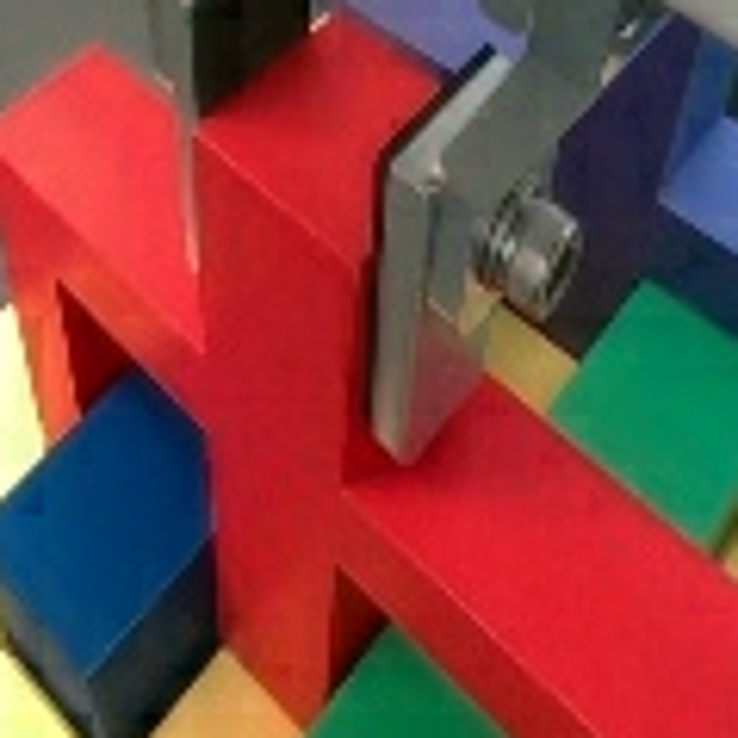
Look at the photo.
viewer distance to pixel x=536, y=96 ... 0.112 m.
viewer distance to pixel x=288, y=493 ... 0.152 m.
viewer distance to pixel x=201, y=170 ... 0.131 m.
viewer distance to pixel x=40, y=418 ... 0.229 m.
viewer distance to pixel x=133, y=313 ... 0.166 m.
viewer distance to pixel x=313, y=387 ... 0.133 m.
